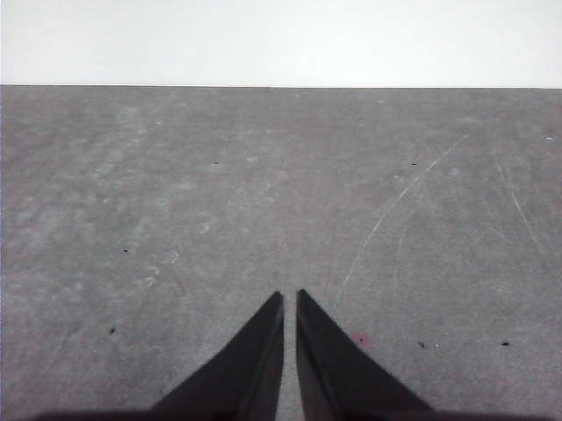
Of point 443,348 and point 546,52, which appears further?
point 546,52

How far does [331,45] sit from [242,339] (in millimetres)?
642

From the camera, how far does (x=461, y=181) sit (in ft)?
1.38

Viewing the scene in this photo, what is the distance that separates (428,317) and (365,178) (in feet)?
0.63

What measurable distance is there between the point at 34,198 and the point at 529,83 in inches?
29.73

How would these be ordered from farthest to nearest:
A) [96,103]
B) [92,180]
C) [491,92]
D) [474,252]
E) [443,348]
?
1. [491,92]
2. [96,103]
3. [92,180]
4. [474,252]
5. [443,348]

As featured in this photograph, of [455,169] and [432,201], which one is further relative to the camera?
[455,169]

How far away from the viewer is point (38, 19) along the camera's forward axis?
2.078 feet

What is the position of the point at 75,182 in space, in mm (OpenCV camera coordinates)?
(-221, -28, 413)

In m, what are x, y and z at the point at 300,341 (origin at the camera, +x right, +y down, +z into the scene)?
(0.003, 0.035, 0.104)

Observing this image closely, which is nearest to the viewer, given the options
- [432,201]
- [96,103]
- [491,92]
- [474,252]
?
[474,252]

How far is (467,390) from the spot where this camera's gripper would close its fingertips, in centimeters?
16.1

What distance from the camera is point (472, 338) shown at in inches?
10.01

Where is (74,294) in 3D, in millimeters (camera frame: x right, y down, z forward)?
(-152, 60, 283)

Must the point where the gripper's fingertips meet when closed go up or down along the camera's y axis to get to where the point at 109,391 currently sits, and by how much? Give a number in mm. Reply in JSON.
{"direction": "down", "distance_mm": 72}

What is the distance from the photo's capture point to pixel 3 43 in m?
0.65

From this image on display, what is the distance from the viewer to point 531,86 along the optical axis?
2.260 feet

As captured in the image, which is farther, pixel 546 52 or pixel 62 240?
pixel 546 52

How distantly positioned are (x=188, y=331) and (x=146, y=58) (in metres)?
0.56

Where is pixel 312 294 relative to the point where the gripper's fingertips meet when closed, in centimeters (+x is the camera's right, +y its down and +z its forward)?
(1.6, 3.2, 16.2)

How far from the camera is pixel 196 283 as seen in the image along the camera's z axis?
0.29 metres

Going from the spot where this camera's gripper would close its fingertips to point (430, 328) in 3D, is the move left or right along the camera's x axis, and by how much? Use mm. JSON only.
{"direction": "right", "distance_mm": 93}

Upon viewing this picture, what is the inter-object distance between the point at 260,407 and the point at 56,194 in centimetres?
38.7

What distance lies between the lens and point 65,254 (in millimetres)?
318

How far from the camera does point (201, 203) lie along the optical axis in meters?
0.38

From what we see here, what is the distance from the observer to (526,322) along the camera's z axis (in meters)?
0.27

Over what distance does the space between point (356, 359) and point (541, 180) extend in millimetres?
435
